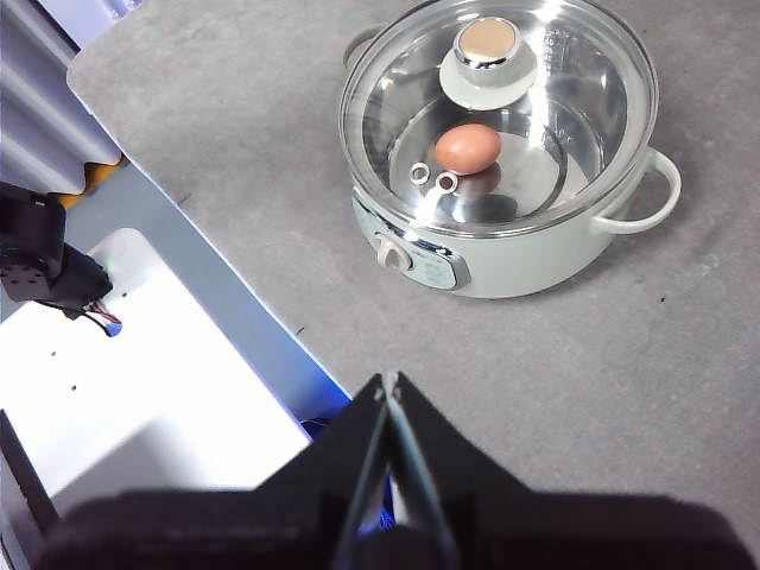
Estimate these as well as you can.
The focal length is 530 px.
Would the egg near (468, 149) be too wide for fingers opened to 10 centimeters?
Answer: No
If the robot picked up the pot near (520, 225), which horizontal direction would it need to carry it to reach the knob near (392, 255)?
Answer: Left
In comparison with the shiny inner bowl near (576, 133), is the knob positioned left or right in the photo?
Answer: Left
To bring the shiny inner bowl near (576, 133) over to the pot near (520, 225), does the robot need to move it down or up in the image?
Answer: Down
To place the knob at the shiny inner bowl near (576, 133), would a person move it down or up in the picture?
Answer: Up
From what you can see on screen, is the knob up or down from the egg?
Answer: Down
